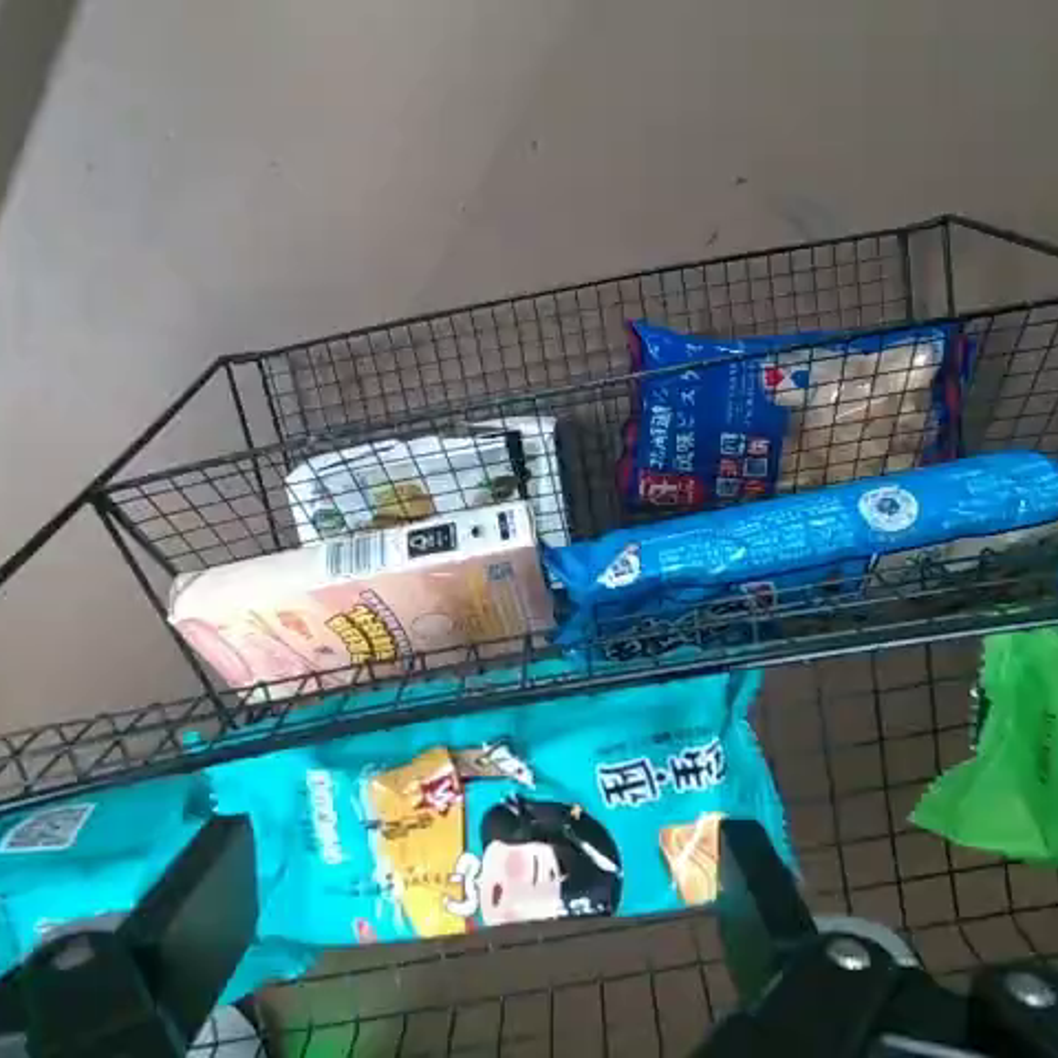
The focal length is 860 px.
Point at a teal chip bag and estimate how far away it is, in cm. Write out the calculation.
Position in the image: (576, 805)
Edges: (470, 714), (510, 922)
Apparent size = sqrt((510 - 470)**2 + (922 - 714)**2) = 212 px
Real size ~ 4.3 cm
Distance from the camera = focal length * real size / apparent size = 860 * 4.3 / 212 = 17.4 cm
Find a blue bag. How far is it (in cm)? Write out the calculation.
Position in the image: (743, 428)
Edges: (636, 415), (960, 419)
Apparent size = sqrt((960 - 636)**2 + (419 - 415)**2) = 324 px
Real size ~ 18.3 cm
Distance from the camera = focal length * real size / apparent size = 860 * 18.3 / 324 = 48.6 cm
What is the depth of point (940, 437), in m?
0.481
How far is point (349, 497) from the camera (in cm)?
48.9
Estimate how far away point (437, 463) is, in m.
0.482
